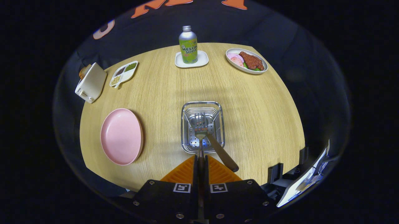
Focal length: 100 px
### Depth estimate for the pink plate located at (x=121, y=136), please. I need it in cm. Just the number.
24.9

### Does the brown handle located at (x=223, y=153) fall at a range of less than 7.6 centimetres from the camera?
No

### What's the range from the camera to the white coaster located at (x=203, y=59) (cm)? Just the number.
36.7

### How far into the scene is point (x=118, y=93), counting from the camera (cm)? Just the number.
32.0

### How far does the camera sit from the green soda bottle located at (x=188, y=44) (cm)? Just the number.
25.5

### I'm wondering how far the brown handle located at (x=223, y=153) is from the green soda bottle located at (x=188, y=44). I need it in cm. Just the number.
35.8

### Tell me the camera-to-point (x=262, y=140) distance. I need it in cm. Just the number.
24.7

